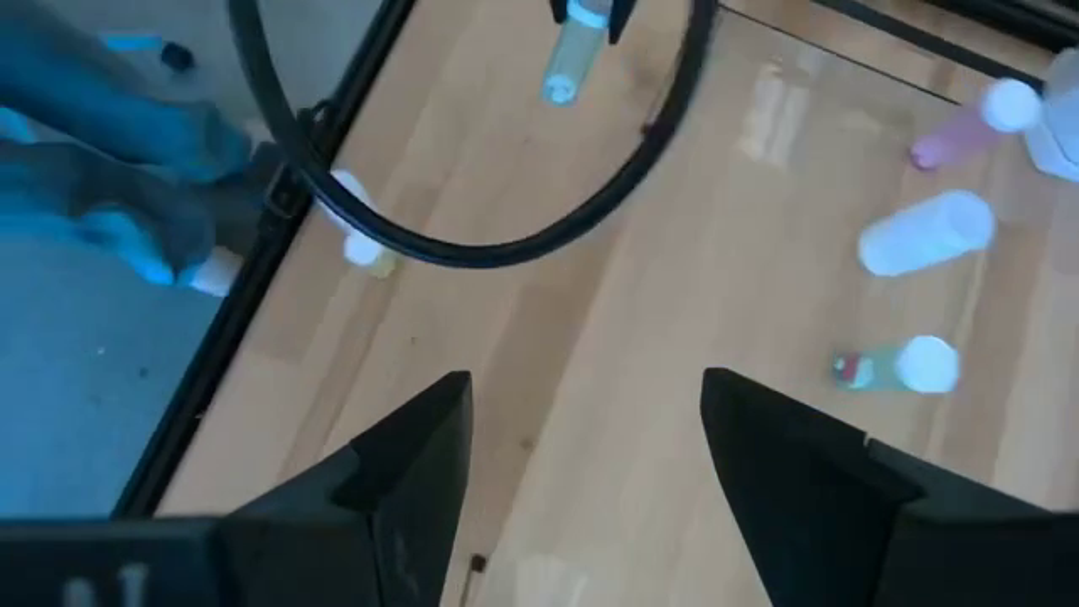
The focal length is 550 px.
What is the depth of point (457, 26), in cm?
49.9
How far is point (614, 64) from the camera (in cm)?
50.0
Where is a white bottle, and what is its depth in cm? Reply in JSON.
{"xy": [941, 228], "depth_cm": 26.7}
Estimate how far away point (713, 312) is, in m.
0.312
